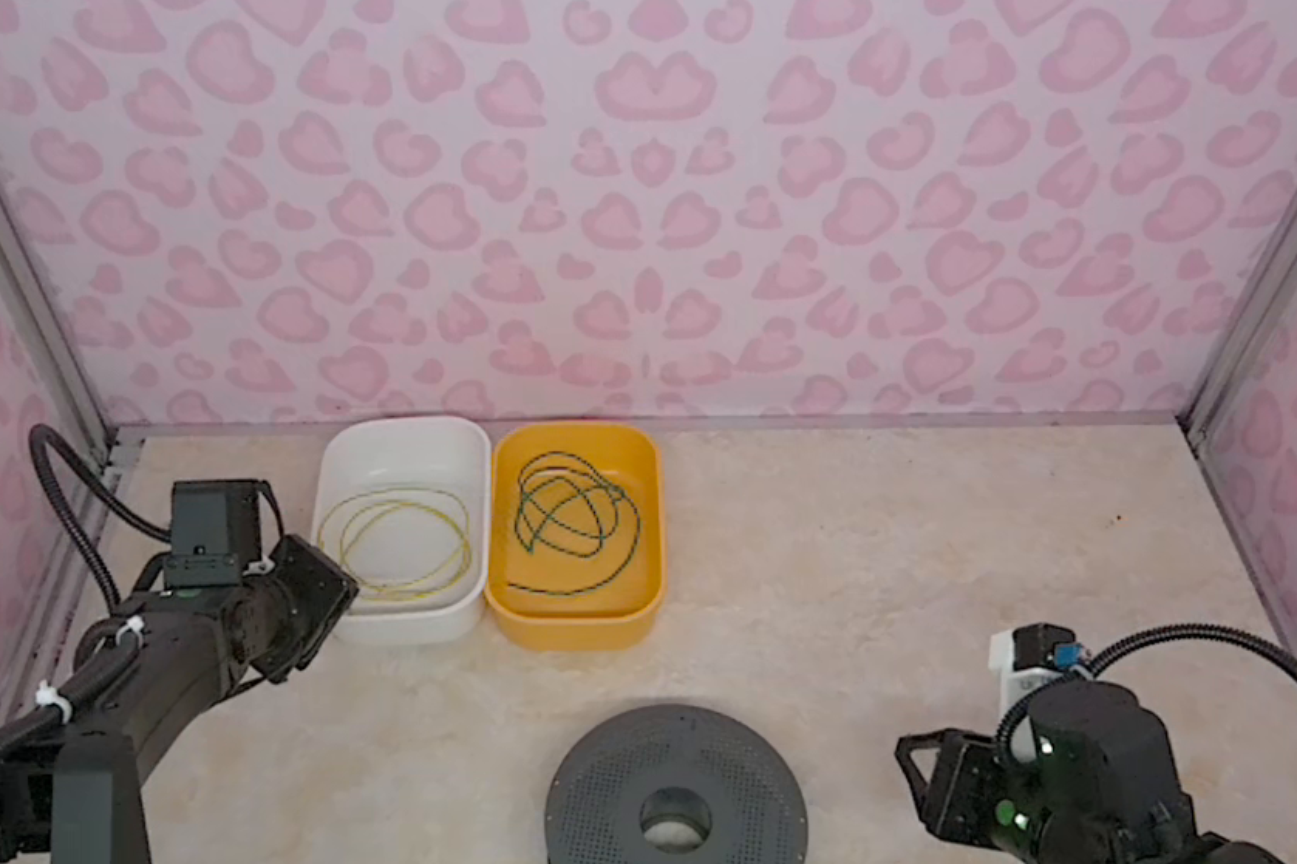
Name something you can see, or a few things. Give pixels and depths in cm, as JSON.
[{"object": "green cable", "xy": [577, 530], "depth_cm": 109.0}, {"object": "yellow plastic tray", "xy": [578, 512], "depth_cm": 115.2}]
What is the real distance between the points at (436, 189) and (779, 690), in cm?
54.8
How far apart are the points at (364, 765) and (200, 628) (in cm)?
34.7
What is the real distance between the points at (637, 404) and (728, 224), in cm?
24.0
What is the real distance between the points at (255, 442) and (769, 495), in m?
0.543
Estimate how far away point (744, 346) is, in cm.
119.9
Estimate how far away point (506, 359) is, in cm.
120.6
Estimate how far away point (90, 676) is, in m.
0.592
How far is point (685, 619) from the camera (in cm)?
107.9
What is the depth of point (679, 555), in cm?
112.7
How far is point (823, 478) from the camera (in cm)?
118.9
